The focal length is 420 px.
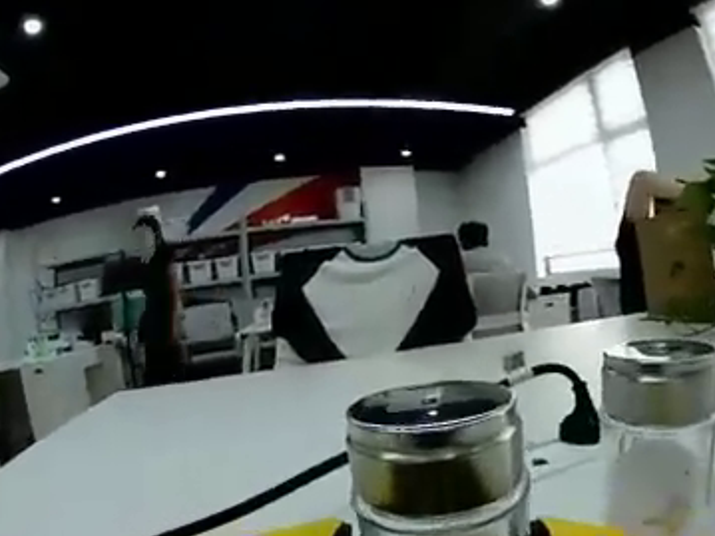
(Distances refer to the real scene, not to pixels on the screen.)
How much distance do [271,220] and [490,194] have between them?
8.580 feet

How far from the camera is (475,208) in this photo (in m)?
5.140

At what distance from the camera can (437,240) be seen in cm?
99.2

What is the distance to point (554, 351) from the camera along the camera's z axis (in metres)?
0.614

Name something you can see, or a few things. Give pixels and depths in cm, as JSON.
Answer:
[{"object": "upright seasoning bottle", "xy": [437, 531], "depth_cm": 7.6}, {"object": "table", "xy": [152, 463], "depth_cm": 30.9}]

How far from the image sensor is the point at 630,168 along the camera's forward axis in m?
2.639

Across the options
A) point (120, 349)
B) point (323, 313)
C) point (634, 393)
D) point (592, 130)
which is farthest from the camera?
point (120, 349)

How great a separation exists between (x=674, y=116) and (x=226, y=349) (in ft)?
13.630

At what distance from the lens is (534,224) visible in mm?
3960

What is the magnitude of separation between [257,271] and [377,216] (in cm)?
157.9

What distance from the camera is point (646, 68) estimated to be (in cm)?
225.4

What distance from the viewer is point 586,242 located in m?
3.229

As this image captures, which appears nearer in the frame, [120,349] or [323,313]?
[323,313]

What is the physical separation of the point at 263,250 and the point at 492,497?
493.5cm

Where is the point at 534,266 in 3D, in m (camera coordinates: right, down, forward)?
(1.783, -0.054, 3.988)

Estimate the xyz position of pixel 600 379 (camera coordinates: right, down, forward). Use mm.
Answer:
(267, 119, 394)

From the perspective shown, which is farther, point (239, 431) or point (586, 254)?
point (586, 254)

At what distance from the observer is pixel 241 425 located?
1.343ft
